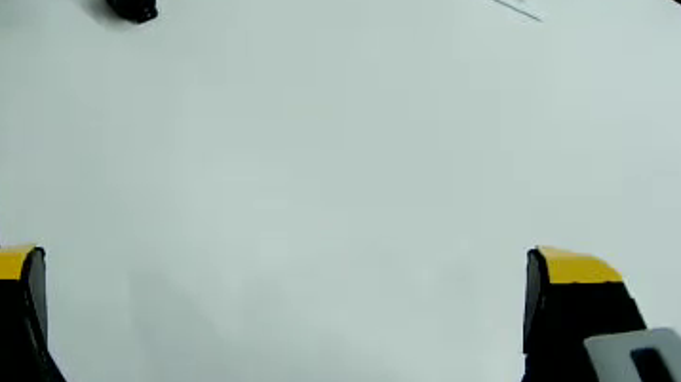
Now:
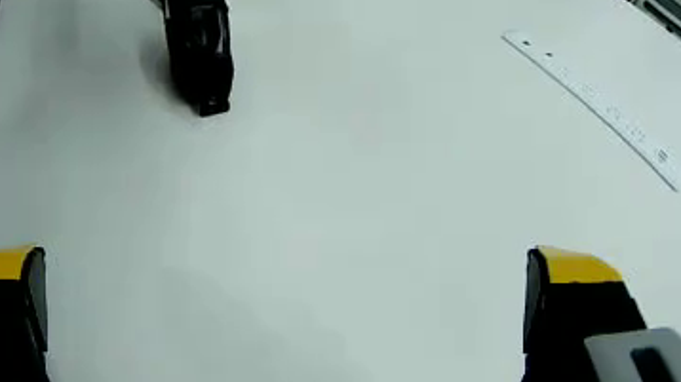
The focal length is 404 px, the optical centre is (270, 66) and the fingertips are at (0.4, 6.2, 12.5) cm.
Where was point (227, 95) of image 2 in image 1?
[154, 5]
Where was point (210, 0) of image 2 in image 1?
out of view
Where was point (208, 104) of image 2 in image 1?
[142, 15]
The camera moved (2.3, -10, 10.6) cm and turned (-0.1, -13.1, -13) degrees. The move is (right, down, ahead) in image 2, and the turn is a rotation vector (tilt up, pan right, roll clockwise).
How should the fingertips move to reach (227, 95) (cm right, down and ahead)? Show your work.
Match in image 1: (154, 5)
Lens distortion: small
Without the rotation = (154, 5) rotated by (0.1, 13.1, 13) degrees = (265, -7)
Disparity in y = -7 − 95 = -102 px
Pixels from centre = -7 − 66 = -73 px
Depth = (focal length × move down − pixels from centre × move ahead) / disparity = (404 × (-10) − (-73) × 10.6) / (-102) = (-4040 − (-773.8)) / (-102) = -3266.2 / (-102) = 32.0 cm
Right of the camera = (x − centre x) × depth / focal length = (227 − 270) × 32.0 / 404 = -3.4 cm
Down from the camera = (y − centre y) × depth / focal length = (95 − 66) × 32.0 / 404 = 2.3 cm
Offset = (right, down, depth) − fingertips = (-3.4, 2.3, 32.0) − (0.4, 6.2, 12.5) = (-3.8, -3.9, 19.5) cm
Would closing now pinch that exact spot? no
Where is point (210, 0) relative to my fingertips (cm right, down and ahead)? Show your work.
Match in image 1: out of view, so can't triangulate
Depth ≈ 29.5 cm
Right of the camera = (x − centre x) × depth / focal length = (210 − 270) × 29.5 / 404 = -4.4 cm
Down from the camera = (y − centre y) × depth / focal length = (0 − 66) × 29.5 / 404 = -4.8 cm
Offset = (right, down, depth) − fingertips = (-4.4, -4.8, 29.5) − (0.4, 6.2, 12.5) = (-4.8, -11.0, 17.0) cm
Would closing now pinch that exact spot? no
